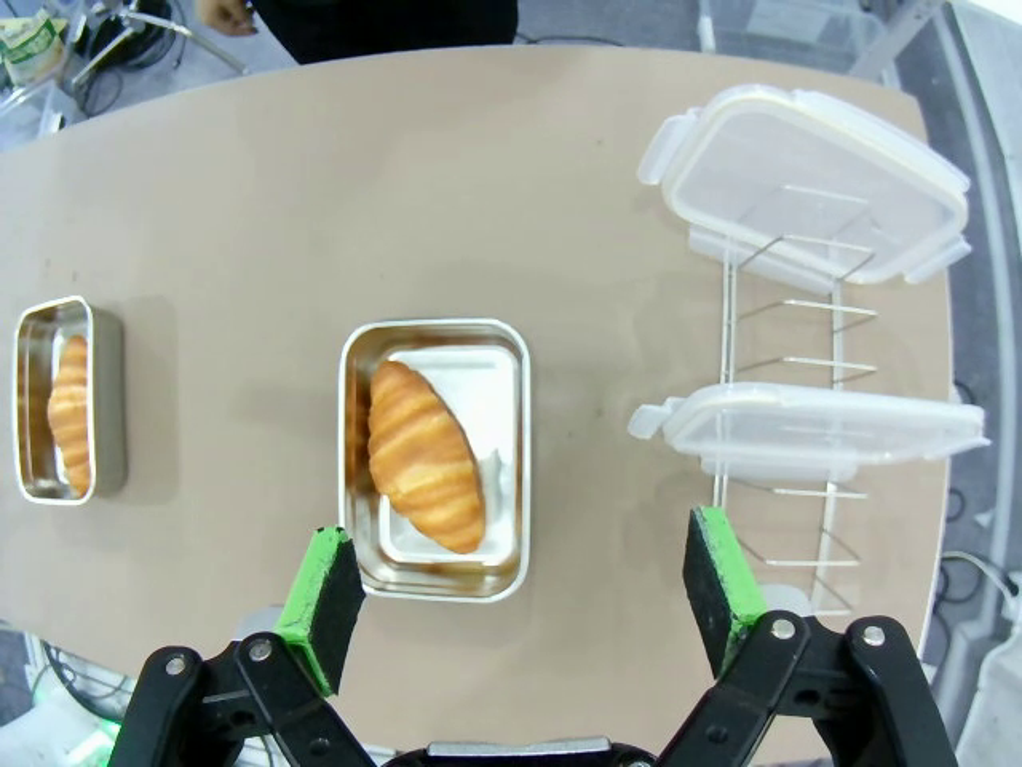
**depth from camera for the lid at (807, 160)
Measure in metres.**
approx. 0.283 metres

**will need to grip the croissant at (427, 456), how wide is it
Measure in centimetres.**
approx. 7.0 centimetres

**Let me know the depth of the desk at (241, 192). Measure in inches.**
approx. 17.7 inches

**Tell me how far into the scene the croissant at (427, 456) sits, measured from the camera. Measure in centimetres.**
approx. 38.2 centimetres

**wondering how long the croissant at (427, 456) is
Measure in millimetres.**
approx. 132 millimetres

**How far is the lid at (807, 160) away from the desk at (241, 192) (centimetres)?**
approx. 43.8 centimetres

